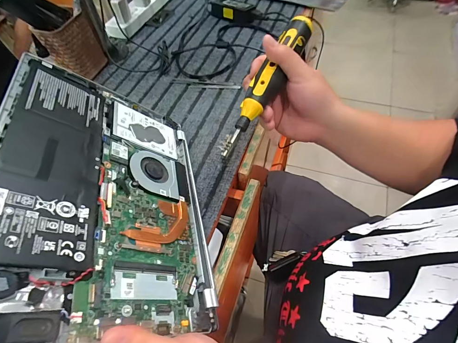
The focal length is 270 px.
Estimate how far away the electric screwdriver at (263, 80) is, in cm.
32.7
